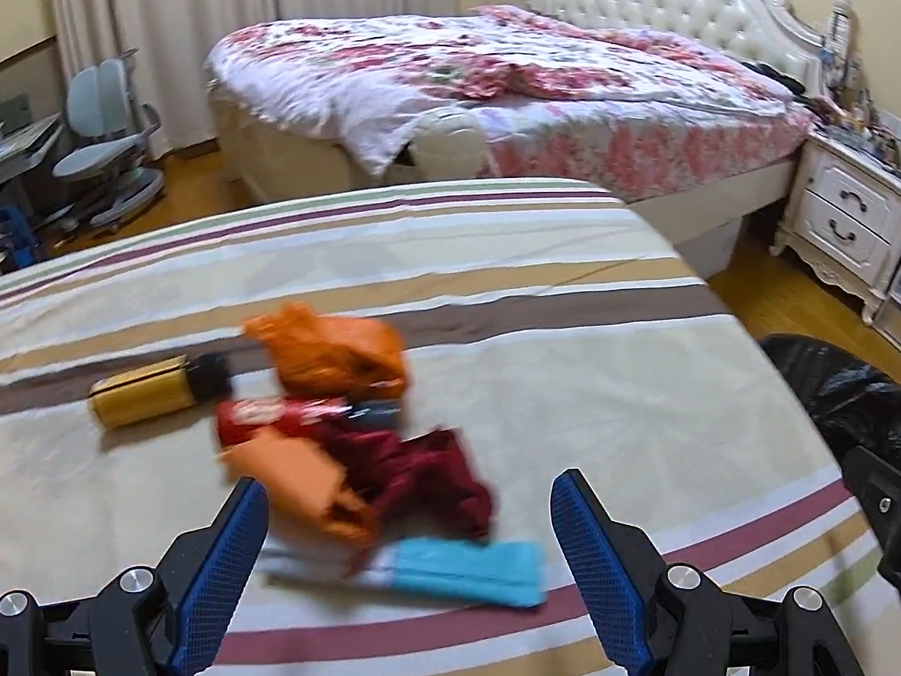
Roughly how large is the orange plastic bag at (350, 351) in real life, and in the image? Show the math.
Physical size ~ 5.4 cm
Edge pixels: (267, 348), (402, 353)
Apparent size = sqrt((402 - 267)**2 + (353 - 348)**2) = 135 px
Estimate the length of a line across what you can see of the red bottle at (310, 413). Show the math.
Physical size ~ 7.0 cm
Edge pixels: (216, 424), (398, 404)
Apparent size = sqrt((398 - 216)**2 + (424 - 404)**2) = 183 px
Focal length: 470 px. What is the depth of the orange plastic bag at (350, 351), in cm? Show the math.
Depth = focal length * physical size / apparent size = 470 * 5.4 / 135 = 18.8 cm
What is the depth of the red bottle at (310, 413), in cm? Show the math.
Depth = focal length * physical size / apparent size = 470 * 7.0 / 183 = 18.0 cm
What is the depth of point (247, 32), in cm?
144.0
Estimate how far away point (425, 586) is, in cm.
13.6
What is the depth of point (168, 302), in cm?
26.8
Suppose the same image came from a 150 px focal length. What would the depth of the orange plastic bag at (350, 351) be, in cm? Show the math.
Depth = focal length * physical size / apparent size = 150 * 5.4 / 135 = 6.0 cm
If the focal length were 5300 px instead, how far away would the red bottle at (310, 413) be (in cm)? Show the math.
Depth = focal length * physical size / apparent size = 5300 * 7.0 / 183 = 202.7 cm
